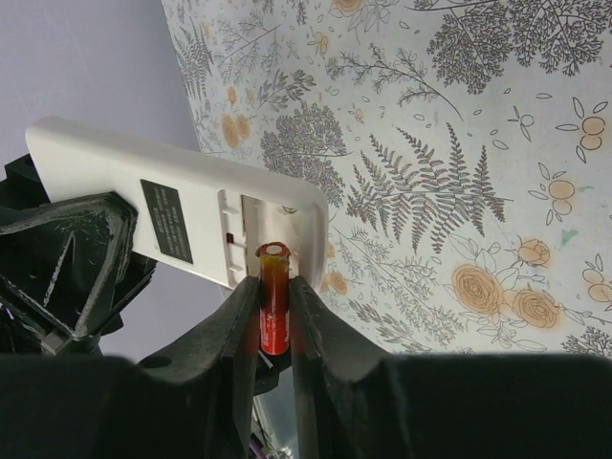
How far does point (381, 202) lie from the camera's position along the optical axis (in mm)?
352

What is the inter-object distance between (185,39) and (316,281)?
50.5cm

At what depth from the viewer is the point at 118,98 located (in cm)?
64.9

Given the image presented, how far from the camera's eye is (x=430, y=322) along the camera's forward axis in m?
0.358

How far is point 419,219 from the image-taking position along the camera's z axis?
324 mm

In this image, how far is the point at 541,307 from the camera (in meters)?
0.267

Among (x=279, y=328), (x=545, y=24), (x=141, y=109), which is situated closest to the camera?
(x=279, y=328)

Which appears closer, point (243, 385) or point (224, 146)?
point (243, 385)

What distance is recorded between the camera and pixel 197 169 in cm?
13.9

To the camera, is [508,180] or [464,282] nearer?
[508,180]

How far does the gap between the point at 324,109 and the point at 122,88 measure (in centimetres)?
44.0

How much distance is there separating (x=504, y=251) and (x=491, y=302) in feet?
0.145

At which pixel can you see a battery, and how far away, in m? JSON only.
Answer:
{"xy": [273, 316], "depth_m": 0.145}

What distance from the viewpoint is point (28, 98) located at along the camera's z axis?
57.7 centimetres

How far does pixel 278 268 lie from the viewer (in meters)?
0.137

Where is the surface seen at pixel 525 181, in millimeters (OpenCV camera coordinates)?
(125, -28, 246)

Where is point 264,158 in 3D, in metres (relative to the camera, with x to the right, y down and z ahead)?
(-0.050, -0.084, 0.488)

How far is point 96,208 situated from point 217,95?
40.5 cm
